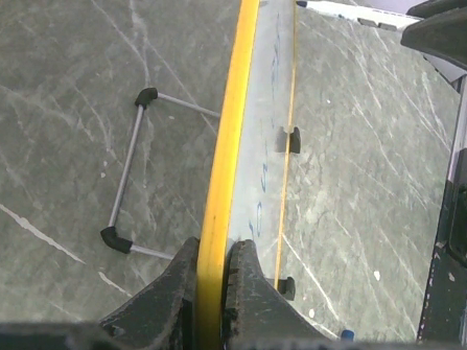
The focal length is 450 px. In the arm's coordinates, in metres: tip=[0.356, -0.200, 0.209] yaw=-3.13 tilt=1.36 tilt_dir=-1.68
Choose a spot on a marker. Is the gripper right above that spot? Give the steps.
Marker: pixel (370, 17)
Spot straight below the gripper: (81, 330)
Error right in the image ≈ 0.095 m
Error up in the image ≈ 0.159 m
Image right, in the arm's axes = (cos(yaw), sin(yaw)) = (cos(-3.13), sin(-3.13)) = (-1.000, -0.012)
Image up, in the arm's axes = (-sin(yaw), cos(yaw)) = (0.012, -1.000)
Move = error right · image right + error up · image up = 0.095 · (-1.000, -0.012) + 0.159 · (0.012, -1.000) = (-0.093, -0.160) m
Goal = tip + move = (0.356, -0.200) + (-0.093, -0.160) = (0.263, -0.360) m
Length of the move = √((-0.093)² + (-0.160)²) = 0.185 m
Lined up (within 0.02 m)? 0.185 ≥ 0.02, so no
